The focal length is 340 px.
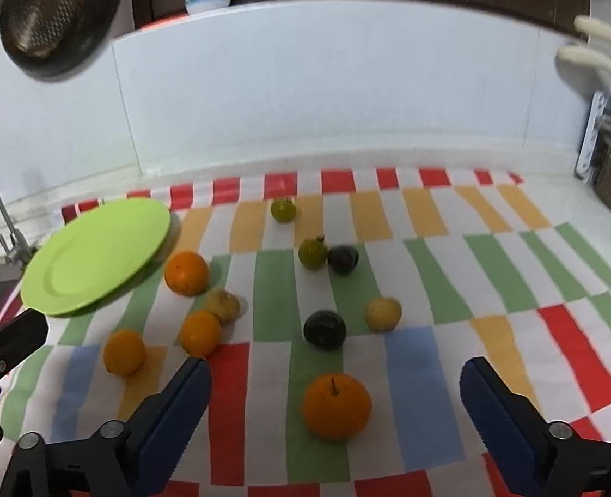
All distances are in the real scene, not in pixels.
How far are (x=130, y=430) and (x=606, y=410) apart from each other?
0.282 m

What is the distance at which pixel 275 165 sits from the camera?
0.434 metres

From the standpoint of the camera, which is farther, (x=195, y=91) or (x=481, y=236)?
(x=195, y=91)

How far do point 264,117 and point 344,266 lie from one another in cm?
23.8

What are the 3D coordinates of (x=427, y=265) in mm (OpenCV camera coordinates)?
(114, 15, 298)

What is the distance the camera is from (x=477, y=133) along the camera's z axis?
0.427 meters

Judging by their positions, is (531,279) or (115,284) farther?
(115,284)

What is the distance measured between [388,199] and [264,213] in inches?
5.93

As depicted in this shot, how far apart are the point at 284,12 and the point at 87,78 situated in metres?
0.275

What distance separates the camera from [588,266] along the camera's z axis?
0.863ft

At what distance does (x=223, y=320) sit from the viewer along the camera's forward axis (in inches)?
9.98

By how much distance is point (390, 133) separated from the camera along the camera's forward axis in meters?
0.429

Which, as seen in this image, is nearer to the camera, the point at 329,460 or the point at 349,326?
the point at 329,460

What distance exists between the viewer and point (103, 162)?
423mm

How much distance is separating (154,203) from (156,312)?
0.185 metres

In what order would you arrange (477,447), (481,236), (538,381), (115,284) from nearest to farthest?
(477,447) < (538,381) < (115,284) < (481,236)

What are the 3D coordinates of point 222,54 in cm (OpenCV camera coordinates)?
(-10.6, -23.8, 35.4)

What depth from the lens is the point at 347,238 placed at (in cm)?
34.3

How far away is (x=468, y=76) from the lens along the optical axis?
1.233 ft

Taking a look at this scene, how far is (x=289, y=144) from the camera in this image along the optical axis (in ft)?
1.422

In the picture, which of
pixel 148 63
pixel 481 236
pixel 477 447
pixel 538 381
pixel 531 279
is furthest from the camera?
pixel 148 63

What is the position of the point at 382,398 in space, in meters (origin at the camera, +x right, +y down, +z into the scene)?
(0.049, 0.097, 0.198)

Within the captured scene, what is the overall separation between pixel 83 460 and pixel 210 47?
1.381 ft
